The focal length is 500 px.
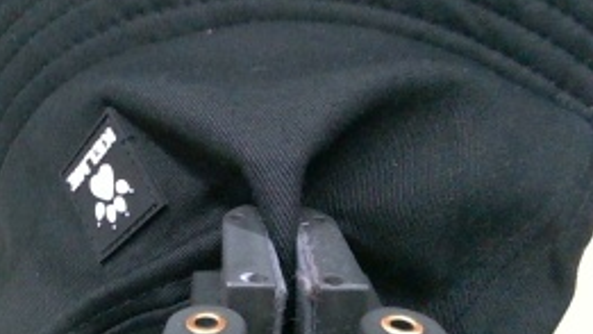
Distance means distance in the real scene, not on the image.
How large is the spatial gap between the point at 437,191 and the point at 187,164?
4.9cm

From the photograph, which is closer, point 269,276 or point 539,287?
point 269,276

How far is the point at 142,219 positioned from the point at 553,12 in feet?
0.306

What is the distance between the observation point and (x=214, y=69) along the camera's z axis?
0.347 ft

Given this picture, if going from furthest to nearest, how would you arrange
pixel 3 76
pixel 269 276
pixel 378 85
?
pixel 3 76 > pixel 378 85 > pixel 269 276

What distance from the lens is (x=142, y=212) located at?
97 millimetres

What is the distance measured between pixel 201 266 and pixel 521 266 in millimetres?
75

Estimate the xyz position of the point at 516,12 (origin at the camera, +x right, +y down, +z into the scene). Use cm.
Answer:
(4.3, -3.1, 10.9)

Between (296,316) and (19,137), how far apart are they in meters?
0.103

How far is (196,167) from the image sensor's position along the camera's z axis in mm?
98

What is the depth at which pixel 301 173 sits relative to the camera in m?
0.093

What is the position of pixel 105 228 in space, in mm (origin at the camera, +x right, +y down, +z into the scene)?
(-42, 13, 103)

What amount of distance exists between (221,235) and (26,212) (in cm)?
6.8

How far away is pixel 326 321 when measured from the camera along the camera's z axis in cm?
7.5

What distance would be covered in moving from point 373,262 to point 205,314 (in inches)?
1.95

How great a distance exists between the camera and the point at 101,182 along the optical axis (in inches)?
4.10

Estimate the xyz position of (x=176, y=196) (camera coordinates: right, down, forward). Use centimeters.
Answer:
(-2.5, 0.6, 9.9)

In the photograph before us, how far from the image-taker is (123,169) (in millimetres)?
100

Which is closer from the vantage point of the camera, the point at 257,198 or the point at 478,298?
the point at 257,198

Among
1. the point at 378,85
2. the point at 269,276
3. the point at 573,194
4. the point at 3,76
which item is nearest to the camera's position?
the point at 269,276

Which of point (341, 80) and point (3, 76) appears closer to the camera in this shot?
point (341, 80)

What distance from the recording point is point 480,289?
0.378 feet

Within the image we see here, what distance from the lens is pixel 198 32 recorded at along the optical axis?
11.2 cm
